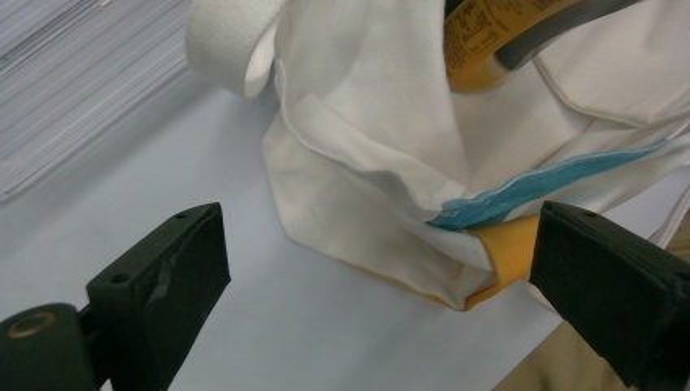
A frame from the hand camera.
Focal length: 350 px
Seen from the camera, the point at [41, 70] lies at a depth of 182 mm.
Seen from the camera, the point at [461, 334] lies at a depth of 213 mm.
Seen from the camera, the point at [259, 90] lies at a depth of 130 mm.
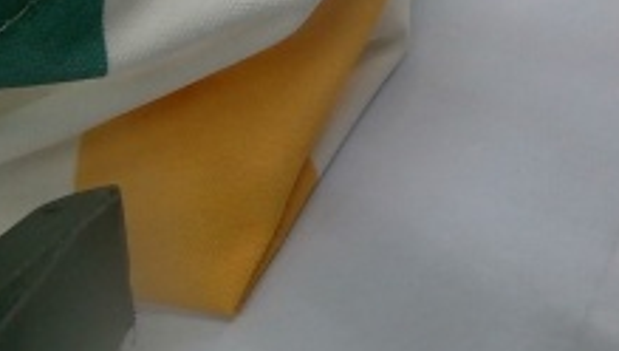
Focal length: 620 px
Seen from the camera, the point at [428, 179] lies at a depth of 156 mm.
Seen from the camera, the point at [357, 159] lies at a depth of 163 mm.
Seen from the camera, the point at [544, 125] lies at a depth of 156 mm.
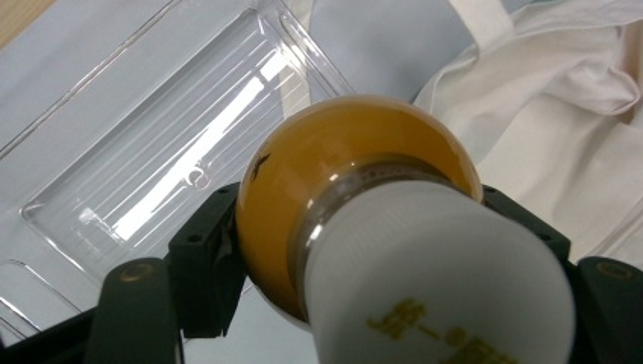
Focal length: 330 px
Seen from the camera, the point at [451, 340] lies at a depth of 49 mm.
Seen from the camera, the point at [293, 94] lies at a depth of 272 mm.
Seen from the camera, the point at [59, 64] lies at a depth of 251 mm.
